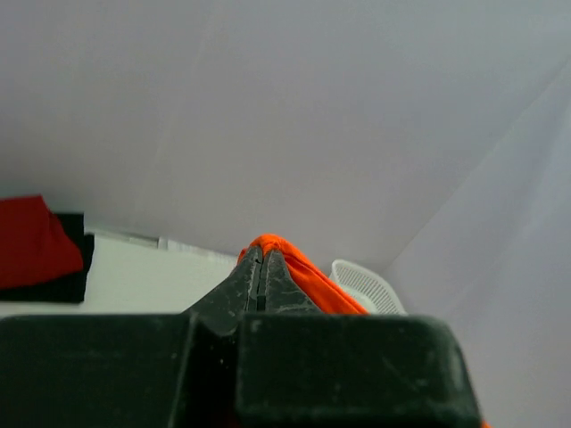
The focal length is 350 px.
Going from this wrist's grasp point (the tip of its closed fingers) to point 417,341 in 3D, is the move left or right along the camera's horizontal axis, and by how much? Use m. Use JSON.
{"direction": "right", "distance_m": 0.019}

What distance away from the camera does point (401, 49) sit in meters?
0.749

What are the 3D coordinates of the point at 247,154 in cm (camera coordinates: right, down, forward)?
(-7.3, -14.7, 82.2)

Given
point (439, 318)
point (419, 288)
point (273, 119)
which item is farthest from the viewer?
point (419, 288)

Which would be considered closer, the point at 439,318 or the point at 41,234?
the point at 41,234

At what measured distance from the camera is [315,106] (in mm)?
787

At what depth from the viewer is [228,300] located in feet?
0.295

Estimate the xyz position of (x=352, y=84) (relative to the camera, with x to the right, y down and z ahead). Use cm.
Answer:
(16.4, -29.6, 77.5)

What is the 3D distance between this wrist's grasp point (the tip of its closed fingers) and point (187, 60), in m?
0.631

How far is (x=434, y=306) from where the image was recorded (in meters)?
1.011

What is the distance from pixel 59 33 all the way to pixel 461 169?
1008mm

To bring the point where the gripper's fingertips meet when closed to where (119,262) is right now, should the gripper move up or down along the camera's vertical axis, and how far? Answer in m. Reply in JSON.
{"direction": "down", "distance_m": 0.082}

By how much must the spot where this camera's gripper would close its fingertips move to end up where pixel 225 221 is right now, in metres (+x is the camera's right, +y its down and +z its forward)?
(-0.135, -0.006, 0.773)

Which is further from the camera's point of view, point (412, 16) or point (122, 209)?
point (122, 209)

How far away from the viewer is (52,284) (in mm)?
604

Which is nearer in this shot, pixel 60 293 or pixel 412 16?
pixel 60 293

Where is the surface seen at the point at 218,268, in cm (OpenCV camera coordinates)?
(-15.8, 13.4, 91.2)

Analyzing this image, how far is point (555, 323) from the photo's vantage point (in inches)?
29.86

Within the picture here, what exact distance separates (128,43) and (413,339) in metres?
0.734

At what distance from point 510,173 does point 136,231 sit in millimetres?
982

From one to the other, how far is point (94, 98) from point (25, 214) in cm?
25.4

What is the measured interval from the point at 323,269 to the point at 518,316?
531 mm

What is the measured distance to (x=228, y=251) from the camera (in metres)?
0.990

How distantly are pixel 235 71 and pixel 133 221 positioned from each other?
43.1 centimetres

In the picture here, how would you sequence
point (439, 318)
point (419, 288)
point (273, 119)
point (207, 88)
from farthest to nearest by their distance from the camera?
point (419, 288), point (439, 318), point (273, 119), point (207, 88)

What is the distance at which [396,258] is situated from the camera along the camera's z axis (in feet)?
3.870

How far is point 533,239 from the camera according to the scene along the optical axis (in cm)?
83.8
